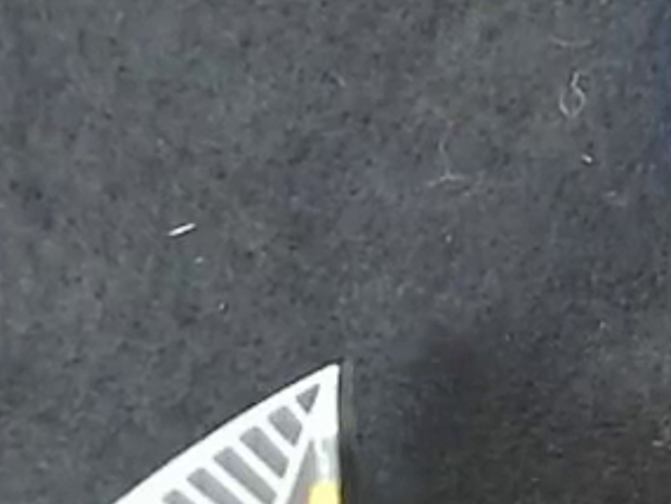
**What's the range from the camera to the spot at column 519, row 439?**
Somewhere near 13.9 centimetres.

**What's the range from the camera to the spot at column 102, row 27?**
Somewhere near 14.0 centimetres.

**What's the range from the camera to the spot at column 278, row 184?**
Somewhere near 14.0 centimetres.

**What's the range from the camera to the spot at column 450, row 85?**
Somewhere near 13.8 centimetres.

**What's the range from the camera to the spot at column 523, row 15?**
Somewhere near 13.7 centimetres.

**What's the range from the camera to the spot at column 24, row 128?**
Somewhere near 14.1 centimetres.

